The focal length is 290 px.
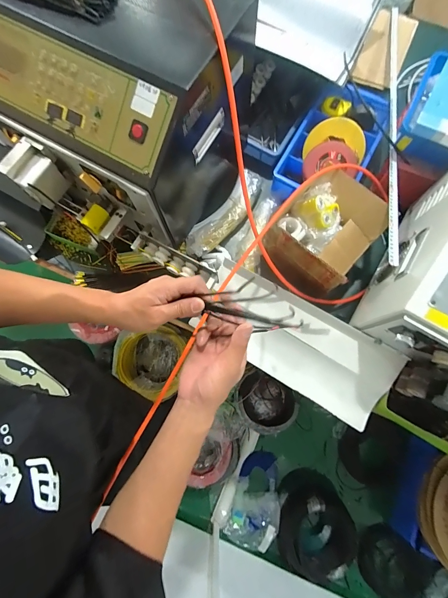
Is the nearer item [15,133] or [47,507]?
[47,507]

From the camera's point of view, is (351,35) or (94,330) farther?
(94,330)

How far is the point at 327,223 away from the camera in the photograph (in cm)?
62.1

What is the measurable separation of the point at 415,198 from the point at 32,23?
842 millimetres

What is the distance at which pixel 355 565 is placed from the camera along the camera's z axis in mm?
1170

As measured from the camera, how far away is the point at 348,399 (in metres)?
0.637

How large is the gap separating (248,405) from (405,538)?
0.746m

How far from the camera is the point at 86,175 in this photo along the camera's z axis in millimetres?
521

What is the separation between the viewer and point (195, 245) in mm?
708

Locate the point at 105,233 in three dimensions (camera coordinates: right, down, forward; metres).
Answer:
(-0.246, -0.135, 0.602)

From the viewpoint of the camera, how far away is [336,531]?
3.917 feet

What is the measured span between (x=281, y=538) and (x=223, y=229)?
4.071ft

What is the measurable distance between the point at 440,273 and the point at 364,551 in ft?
4.236

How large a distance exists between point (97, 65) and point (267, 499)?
152.0 centimetres

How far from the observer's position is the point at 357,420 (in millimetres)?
622

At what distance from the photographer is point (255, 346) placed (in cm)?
67.1

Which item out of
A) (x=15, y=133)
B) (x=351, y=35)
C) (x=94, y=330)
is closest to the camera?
(x=15, y=133)

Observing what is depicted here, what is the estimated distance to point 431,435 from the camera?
61.4 centimetres

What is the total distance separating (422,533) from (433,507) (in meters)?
0.103

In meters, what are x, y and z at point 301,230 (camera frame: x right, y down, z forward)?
(0.167, -0.148, 0.628)

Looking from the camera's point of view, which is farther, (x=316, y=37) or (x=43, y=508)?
(x=316, y=37)

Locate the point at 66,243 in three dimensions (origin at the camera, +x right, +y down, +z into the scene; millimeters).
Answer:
(-409, -144, 753)

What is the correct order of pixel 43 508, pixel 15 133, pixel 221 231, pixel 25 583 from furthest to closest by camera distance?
pixel 221 231 → pixel 15 133 → pixel 43 508 → pixel 25 583
